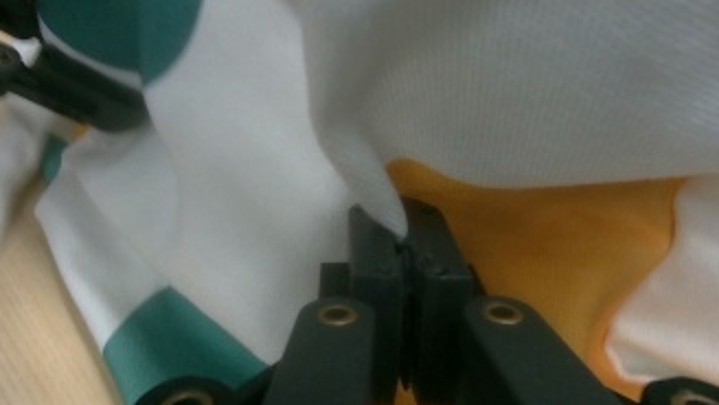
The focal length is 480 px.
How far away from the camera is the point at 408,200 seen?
0.11m

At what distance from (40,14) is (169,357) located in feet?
0.42

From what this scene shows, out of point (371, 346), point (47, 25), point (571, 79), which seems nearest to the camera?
point (371, 346)

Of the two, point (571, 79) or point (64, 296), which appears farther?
point (64, 296)

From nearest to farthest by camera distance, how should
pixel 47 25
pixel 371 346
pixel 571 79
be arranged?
pixel 371 346 < pixel 571 79 < pixel 47 25

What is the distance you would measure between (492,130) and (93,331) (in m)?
0.16

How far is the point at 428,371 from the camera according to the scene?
0.08 m

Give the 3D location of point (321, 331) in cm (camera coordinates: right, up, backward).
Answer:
(-0.5, -1.8, -6.7)

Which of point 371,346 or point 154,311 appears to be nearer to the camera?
point 371,346

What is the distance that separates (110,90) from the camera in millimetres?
174

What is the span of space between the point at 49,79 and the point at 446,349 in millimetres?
164

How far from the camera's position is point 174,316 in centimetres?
17.3

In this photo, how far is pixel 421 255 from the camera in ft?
0.27

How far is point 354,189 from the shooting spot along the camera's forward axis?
98 mm

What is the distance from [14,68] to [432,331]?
0.16 metres

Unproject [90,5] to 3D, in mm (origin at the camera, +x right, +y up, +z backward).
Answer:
(-87, 64, -152)

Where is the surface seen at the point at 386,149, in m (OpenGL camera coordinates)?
(0.005, 0.010, -0.095)

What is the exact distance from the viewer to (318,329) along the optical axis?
0.222ft

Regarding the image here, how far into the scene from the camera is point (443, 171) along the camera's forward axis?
9.6 centimetres

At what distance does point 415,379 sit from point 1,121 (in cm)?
22.4

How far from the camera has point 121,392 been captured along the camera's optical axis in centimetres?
16.5

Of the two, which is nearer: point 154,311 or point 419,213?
point 419,213

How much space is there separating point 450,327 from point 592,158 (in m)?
0.05
